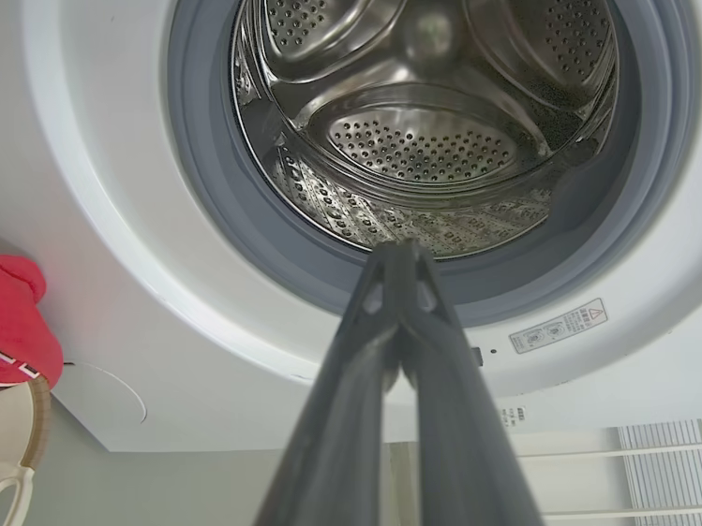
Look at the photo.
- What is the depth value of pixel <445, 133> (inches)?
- Approx. 27.6 in
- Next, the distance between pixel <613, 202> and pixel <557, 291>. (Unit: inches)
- Approx. 3.4 in
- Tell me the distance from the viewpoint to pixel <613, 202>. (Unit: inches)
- Approx. 12.0 in
